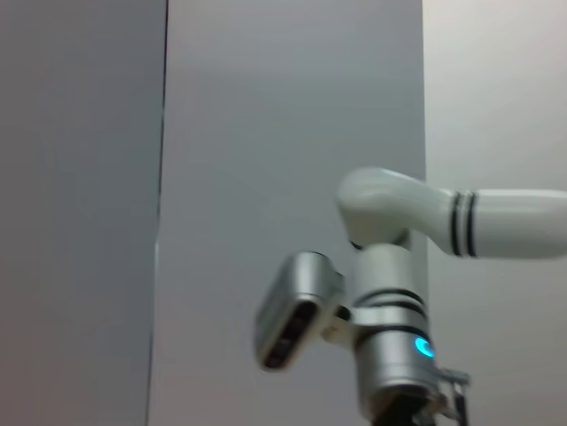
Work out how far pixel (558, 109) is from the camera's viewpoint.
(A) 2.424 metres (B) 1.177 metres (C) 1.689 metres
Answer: (A) 2.424 metres
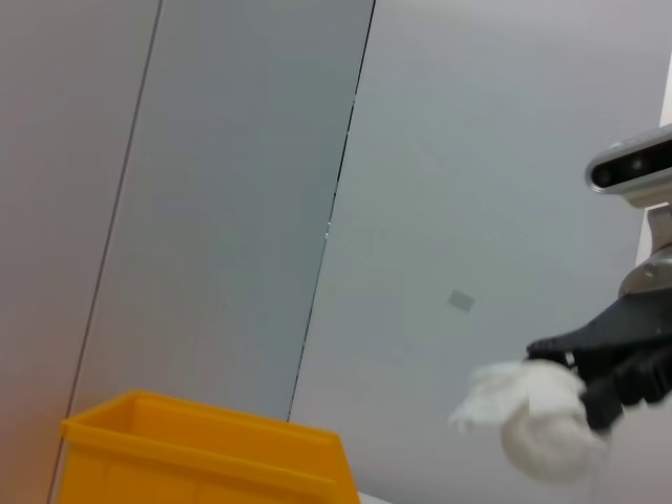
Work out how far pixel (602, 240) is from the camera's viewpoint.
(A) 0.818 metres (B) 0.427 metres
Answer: (A) 0.818 metres
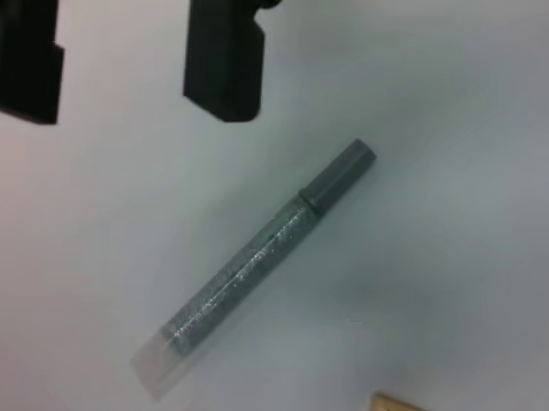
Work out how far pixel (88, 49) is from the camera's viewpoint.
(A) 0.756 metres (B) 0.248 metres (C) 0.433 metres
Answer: (B) 0.248 metres
